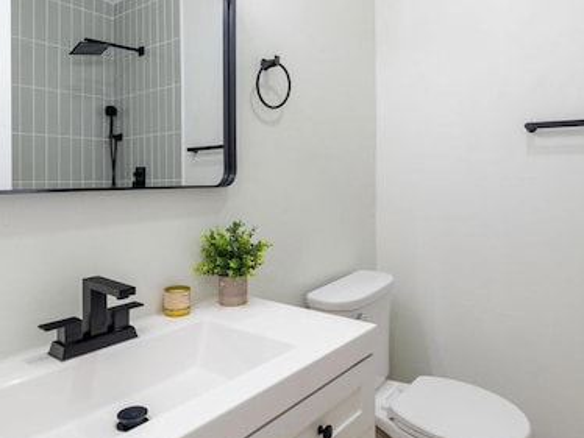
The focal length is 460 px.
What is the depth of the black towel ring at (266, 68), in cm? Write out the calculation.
Opposite edges: (274, 55), (273, 110)
Actual size ≈ 16.9 cm
Apparent size = √((274 - 273)² + (110 - 55)²) = 55 px
Depth = focal length × actual size / apparent size = 460 × 16.9 / 55 = 141.3 cm
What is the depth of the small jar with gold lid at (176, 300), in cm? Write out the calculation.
Opposite edges: (176, 284), (176, 317)
Actual size ≈ 7.7 cm
Apparent size = 317 - 284 = 33 px
Depth = focal length × actual size / apparent size = 460 × 7.7 / 33 = 107.3 cm
